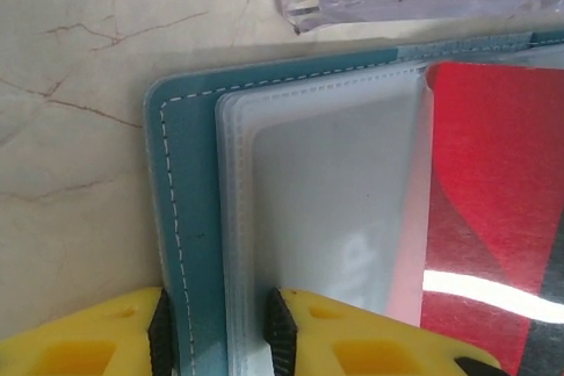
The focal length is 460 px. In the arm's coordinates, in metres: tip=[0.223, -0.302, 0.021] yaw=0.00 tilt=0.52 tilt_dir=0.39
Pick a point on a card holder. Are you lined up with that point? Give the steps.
Card holder: at (190, 208)
Going straight down, the gripper lands at: (223, 311)
Gap right in the image: about -0.006 m
Gap up in the image: about 0.025 m
Image right, in the arm's axes = (cos(yaw), sin(yaw)) = (cos(0.00), sin(0.00)) = (1.000, 0.000)
Image up, in the arm's axes = (-sin(yaw), cos(yaw)) = (0.000, 1.000)
Move = gap right * image right + gap up * image up = -0.006 * (1.000, 0.000) + 0.025 * (0.000, 1.000) = (-0.006, 0.025) m
New position = tip + move = (0.223, -0.302) + (-0.006, 0.025) = (0.217, -0.277) m
Length of the move = sqrt((-0.006)^2 + 0.025^2) = 0.026 m
Lined up (within 0.02 m)? 0.026 >= 0.02, so no
